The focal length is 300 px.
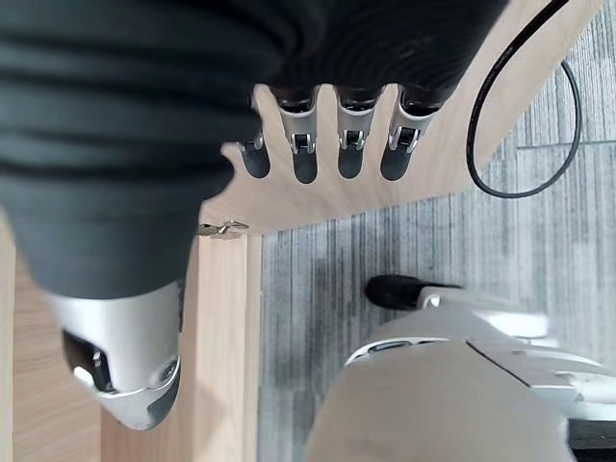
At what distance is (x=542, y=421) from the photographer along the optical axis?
0.421 ft

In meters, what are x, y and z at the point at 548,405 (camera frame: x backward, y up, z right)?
(-0.143, -0.076, 0.123)

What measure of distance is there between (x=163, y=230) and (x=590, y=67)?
0.795m

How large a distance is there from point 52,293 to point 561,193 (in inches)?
28.03

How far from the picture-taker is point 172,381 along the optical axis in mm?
97

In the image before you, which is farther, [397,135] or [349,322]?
[349,322]

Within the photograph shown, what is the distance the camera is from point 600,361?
0.503 m

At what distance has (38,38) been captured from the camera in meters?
0.040

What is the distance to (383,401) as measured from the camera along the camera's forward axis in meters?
0.158

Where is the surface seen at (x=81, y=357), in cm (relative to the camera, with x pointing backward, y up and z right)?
(-7.5, -2.7, -5.1)

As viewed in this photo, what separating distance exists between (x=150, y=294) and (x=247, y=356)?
1.985ft

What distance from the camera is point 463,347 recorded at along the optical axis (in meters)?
0.207

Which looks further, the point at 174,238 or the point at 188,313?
the point at 188,313

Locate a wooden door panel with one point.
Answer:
(273,200)

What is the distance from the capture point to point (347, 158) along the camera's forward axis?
17.1cm

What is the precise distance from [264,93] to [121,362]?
181 mm

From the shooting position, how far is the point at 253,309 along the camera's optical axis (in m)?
0.649

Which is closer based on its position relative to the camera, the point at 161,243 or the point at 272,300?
the point at 161,243
